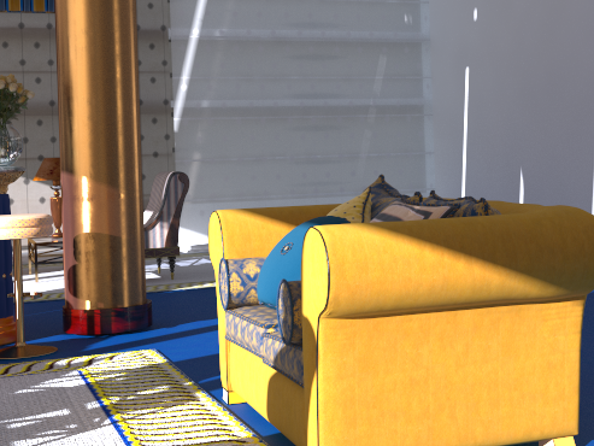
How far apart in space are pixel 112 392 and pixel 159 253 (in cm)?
465

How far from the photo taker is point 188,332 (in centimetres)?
682

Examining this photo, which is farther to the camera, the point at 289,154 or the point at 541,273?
the point at 289,154

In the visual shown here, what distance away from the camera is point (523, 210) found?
374cm

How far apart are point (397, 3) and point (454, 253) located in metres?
11.1

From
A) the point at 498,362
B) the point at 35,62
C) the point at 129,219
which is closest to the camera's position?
the point at 498,362

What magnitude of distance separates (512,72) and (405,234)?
9.10 m

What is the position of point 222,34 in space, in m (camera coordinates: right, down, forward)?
(-0.92, -2.32, 13.23)

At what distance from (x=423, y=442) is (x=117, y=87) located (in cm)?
395

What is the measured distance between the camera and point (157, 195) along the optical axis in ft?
32.8

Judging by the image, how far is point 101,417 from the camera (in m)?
4.55

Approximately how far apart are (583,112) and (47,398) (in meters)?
7.15

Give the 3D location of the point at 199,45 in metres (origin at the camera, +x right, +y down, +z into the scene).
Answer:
(-1.18, -2.17, 13.14)

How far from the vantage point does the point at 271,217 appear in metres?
4.75

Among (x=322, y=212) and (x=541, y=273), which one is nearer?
(x=541, y=273)

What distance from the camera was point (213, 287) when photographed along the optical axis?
9.23 m

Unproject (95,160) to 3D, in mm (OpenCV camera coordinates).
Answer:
(-1229, -386, 6741)

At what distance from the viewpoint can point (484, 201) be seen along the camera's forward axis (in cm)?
366

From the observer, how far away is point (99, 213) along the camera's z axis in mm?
6760

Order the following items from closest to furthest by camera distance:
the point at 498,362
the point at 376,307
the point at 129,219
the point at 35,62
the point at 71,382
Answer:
the point at 376,307 → the point at 498,362 → the point at 71,382 → the point at 129,219 → the point at 35,62

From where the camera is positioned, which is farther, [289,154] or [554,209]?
[289,154]

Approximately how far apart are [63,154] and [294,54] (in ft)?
23.0

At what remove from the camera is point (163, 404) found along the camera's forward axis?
474 cm
